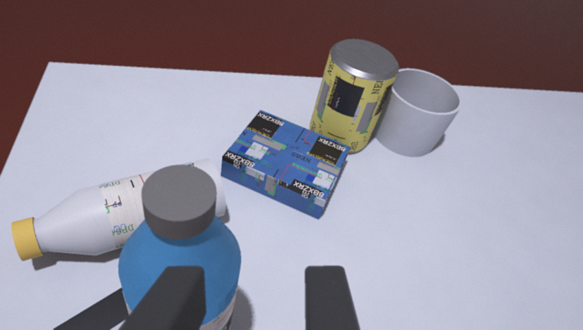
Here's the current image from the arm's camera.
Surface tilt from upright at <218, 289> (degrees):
26°
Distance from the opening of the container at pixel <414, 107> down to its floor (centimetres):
6.4 cm
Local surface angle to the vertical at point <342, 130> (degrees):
0°
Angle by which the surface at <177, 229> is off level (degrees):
90°
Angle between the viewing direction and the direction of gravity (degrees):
45°
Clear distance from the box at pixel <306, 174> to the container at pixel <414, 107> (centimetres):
6.7 cm
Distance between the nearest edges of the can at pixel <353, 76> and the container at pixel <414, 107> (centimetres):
0.8 cm
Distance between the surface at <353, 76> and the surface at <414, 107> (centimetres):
8.9 cm
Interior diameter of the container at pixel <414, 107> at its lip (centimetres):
8.2 cm
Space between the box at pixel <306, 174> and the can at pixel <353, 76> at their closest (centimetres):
1.2 cm
